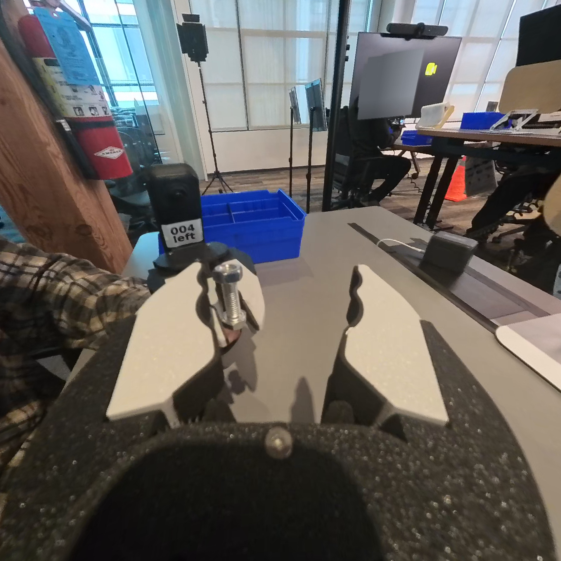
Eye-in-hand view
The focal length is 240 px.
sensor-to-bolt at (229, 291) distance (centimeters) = 14.8
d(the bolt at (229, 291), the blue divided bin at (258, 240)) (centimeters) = 33.9
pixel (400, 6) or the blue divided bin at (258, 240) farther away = pixel (400, 6)
